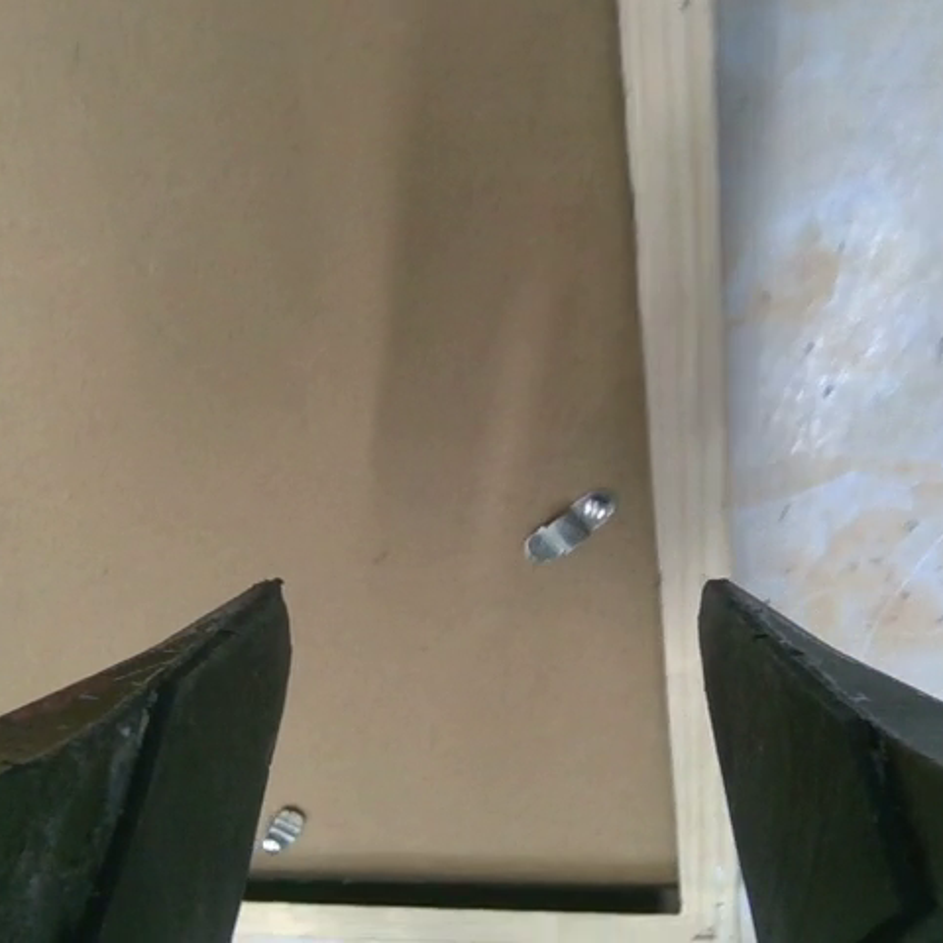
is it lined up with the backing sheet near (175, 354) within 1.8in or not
No.
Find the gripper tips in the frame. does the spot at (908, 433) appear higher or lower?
In the frame, the spot at (908, 433) appears higher than the gripper tips.
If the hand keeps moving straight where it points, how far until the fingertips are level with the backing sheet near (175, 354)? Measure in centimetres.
About 6.4cm along the axis.
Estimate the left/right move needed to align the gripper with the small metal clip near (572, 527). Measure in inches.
Approximately 0.7in to the right.
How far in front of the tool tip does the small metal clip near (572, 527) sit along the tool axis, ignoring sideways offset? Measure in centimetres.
Around 3.8cm to go.
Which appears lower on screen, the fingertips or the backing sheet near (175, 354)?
In the image, the fingertips appear lower than the backing sheet near (175, 354).
